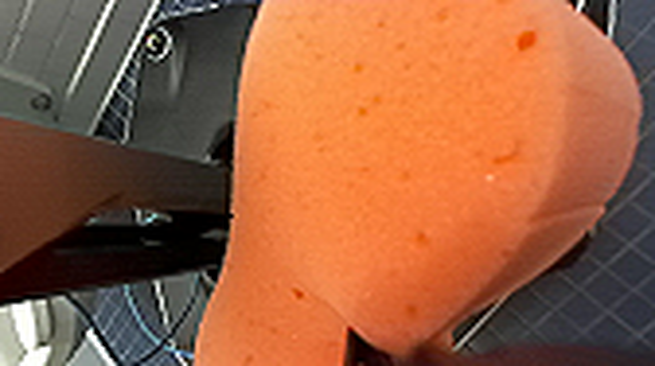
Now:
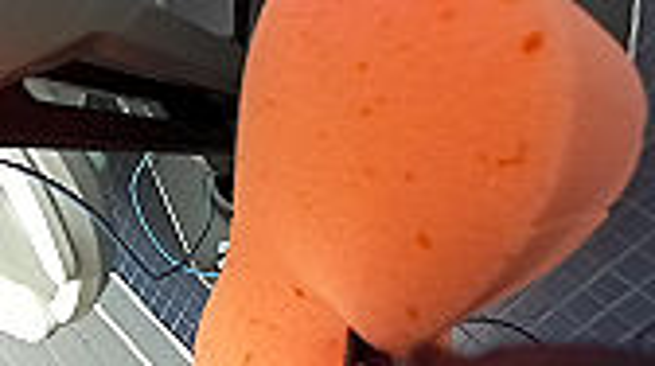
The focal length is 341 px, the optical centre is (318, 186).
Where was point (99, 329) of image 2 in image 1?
out of view
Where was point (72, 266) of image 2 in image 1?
[45, 332]
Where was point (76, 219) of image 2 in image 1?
hidden
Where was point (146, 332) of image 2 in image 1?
out of view
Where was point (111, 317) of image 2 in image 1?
out of view
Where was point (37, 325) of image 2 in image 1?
out of view
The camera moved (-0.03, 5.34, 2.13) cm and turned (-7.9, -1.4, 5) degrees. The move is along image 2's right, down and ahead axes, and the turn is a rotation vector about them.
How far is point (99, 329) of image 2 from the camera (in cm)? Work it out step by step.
In image 1: out of view, so can't triangulate
Estimated depth: about 101.1 cm
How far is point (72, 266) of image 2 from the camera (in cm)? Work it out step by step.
In image 1: (45, 332)
Lens distortion: small
Without the rotation = (45, 332) rotated by (7.9, 1.4, -5) degrees = (82, 298)
Parallax in y = 298 - 266 = 32 px
Pixels from centre = 298 - 186 = 112 px
Depth = (focal length * move down - pixels from centre * move ahead) / parallax = (341 * 5.34 - 112 * 2.13) / 32 = (1820.94 - 238.56) / 32 = 1582.38 / 32 = 49.4 cm
